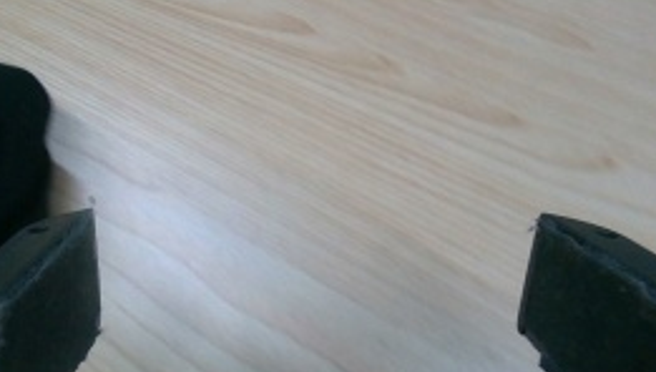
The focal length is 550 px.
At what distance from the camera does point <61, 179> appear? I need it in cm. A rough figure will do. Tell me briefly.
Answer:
From where the picture was taken, point <61, 179> is about 16 centimeters away.
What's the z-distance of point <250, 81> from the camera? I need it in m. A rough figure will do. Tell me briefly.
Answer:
The distance from the camera to point <250, 81> is 0.20 meters.
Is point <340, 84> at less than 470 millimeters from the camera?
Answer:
yes
